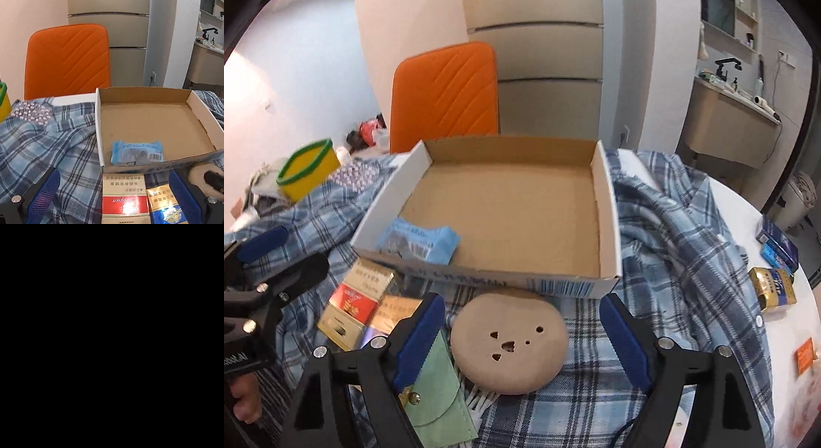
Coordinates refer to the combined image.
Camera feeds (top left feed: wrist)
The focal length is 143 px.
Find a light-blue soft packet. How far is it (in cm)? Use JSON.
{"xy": [136, 152], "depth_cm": 19.6}
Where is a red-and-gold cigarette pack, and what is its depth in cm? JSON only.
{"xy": [126, 207], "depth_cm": 14.8}
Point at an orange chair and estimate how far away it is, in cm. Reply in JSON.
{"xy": [69, 60], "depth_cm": 47.8}
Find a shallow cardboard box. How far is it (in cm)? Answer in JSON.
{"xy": [202, 118], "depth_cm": 28.2}
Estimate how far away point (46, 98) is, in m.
0.35
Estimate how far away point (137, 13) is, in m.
0.68
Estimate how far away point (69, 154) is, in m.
0.23
